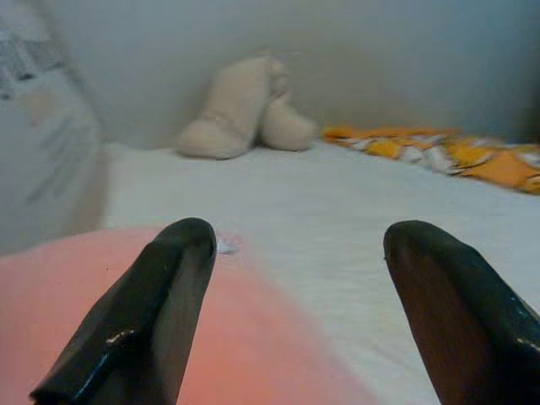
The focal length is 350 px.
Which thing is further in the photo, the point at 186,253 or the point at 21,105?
the point at 21,105

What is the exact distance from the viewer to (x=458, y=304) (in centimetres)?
6.8

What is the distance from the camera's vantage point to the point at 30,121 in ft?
1.525

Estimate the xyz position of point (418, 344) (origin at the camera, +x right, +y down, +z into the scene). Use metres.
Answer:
(0.037, 0.036, 0.088)

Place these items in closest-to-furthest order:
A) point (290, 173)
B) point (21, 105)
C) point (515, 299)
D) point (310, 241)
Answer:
point (515, 299)
point (21, 105)
point (310, 241)
point (290, 173)

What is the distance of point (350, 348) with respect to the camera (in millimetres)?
390

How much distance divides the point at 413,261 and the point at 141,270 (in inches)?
2.56

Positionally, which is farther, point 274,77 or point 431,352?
point 274,77

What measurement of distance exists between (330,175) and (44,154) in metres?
0.689

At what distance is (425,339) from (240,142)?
1.061 m

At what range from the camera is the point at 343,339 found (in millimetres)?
402

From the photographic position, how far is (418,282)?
85mm

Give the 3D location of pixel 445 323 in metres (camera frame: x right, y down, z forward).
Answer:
(0.036, 0.025, 0.072)

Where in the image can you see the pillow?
(67, 329)

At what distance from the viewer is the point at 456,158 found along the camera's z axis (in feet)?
3.500

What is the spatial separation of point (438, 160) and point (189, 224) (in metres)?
1.142

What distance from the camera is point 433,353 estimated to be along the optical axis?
0.079 meters

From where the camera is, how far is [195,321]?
0.095 meters
